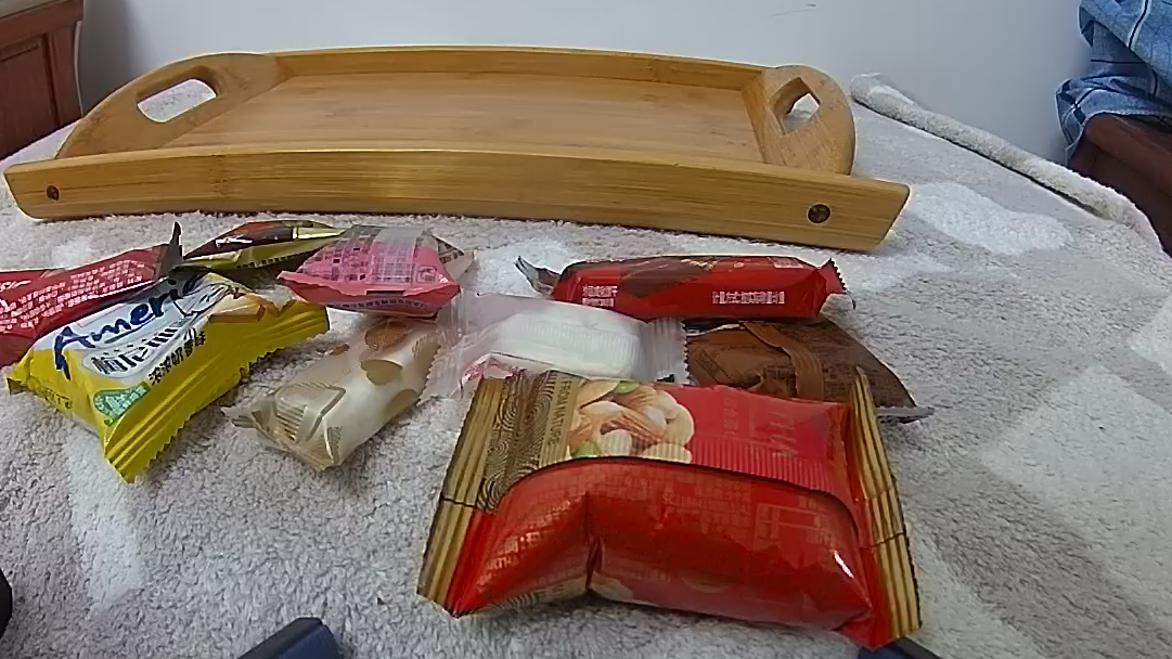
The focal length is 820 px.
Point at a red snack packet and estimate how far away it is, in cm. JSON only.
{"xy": [732, 503], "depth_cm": 13.8}
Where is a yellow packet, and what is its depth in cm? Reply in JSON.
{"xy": [136, 366], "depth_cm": 18.2}
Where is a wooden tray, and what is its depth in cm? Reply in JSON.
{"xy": [298, 112], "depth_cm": 39.3}
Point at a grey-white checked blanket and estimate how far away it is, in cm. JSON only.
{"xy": [1135, 508], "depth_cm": 18.2}
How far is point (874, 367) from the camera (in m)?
0.20
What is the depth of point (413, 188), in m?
0.28
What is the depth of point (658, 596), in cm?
14.6
